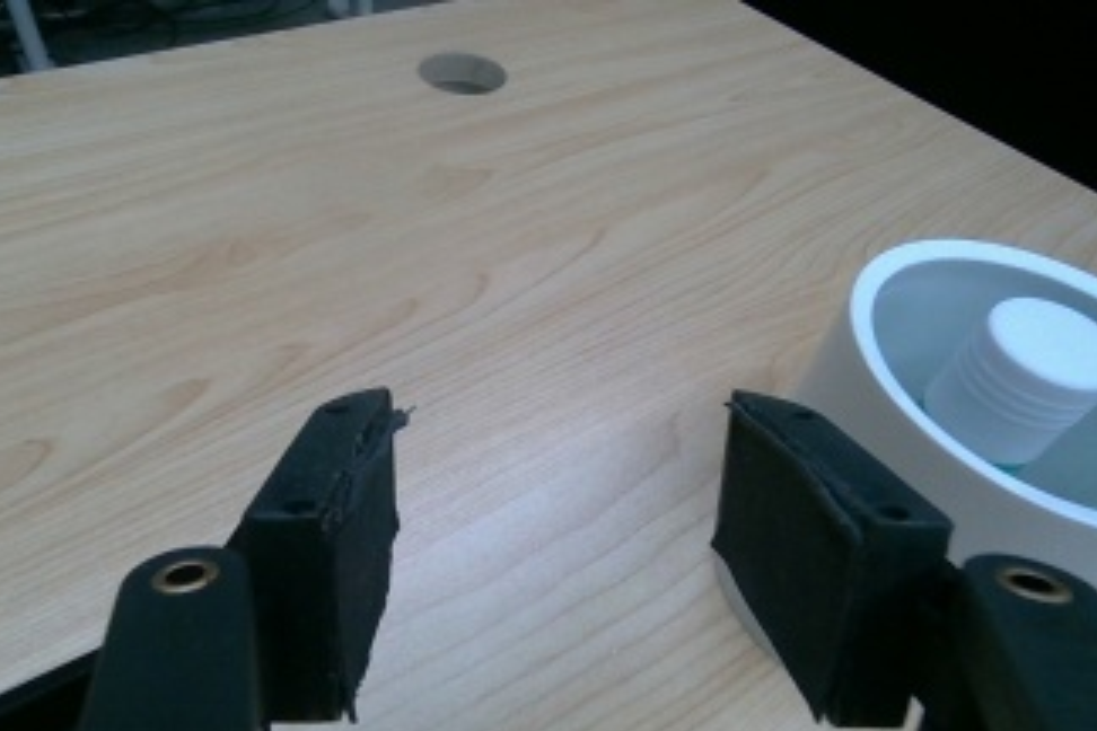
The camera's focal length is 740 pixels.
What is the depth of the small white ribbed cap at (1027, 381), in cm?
13.7
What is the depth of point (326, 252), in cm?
29.9
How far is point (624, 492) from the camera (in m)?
0.24
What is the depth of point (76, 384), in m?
0.24
